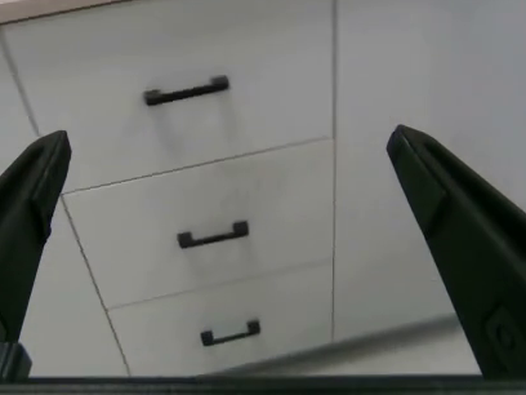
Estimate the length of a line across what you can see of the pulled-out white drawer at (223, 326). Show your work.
True span ≈ 36.1 cm
Edge pixels: (122, 348), (330, 303)
Apparent span = √((330 - 122)² + (348 - 303)²) = 213 px
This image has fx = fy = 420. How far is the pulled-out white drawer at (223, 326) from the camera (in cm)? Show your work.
Distance = focal length × true span / apparent span = 420 × 36.1 / 213 = 71.2 cm
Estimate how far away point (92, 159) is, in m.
0.534
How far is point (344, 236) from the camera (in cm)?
65.9
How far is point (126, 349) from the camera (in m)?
0.696
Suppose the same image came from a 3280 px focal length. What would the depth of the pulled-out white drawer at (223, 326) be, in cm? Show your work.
Distance = focal length × true span / apparent span = 3280 × 36.1 / 213 = 555.9 cm
